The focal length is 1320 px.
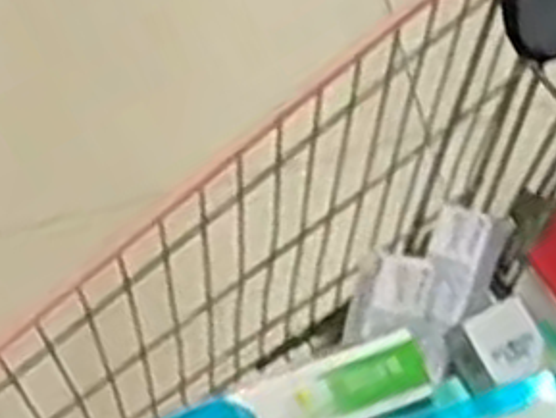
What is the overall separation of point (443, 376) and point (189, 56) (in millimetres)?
842

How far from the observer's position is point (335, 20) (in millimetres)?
1720

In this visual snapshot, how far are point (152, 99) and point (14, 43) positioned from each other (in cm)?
20.6

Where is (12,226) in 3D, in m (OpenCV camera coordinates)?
(-0.329, 0.022, 1.670)

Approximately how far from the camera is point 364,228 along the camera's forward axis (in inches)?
39.81

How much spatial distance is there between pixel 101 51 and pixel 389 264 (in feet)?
2.770

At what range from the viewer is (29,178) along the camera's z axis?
1.697 m

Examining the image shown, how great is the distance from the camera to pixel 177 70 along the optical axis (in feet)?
5.742

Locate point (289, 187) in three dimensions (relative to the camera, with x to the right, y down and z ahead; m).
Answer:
(0.008, -0.014, 0.899)

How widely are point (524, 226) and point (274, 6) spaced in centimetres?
73.4

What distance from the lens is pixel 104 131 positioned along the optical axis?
1729 mm

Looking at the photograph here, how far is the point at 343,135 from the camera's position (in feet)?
2.937

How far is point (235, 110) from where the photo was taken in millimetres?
1690

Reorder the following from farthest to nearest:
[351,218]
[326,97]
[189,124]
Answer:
[189,124], [351,218], [326,97]

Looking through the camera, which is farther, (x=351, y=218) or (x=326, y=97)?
(x=351, y=218)

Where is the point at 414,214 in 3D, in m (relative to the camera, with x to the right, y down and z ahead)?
(0.108, 0.004, 1.037)

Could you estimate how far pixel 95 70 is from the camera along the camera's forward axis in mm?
1762

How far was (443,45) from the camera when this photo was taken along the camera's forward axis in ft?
2.895

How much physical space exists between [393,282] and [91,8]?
2.949 ft

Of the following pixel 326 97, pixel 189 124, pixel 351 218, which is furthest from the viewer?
pixel 189 124

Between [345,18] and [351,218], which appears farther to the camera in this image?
[345,18]

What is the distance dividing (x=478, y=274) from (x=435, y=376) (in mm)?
93

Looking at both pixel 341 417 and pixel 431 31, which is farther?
pixel 341 417
